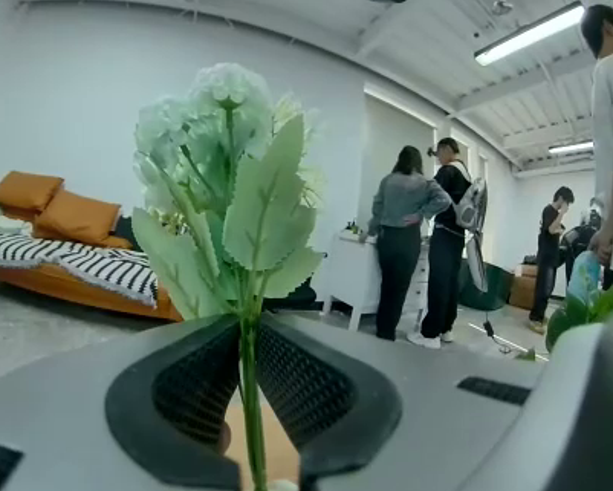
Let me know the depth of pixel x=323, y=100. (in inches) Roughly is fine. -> 82 inches.
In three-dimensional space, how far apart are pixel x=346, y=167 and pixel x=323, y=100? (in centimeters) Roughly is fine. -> Estimated: 73 centimeters.
